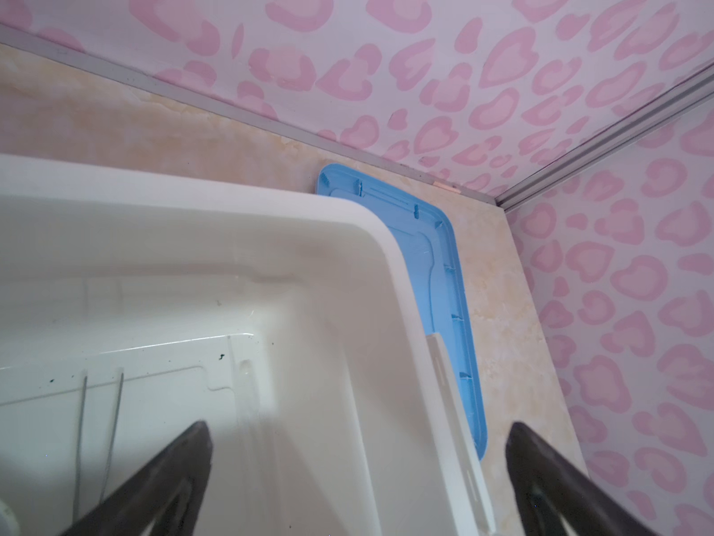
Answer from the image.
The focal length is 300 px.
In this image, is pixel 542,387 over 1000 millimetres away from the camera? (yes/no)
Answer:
no
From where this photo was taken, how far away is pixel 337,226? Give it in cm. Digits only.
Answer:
15.3
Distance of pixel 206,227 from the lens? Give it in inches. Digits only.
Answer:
4.9
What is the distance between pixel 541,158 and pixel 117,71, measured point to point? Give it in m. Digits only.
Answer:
0.662
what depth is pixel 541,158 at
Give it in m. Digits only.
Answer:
0.583
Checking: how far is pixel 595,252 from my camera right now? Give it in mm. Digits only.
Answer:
563
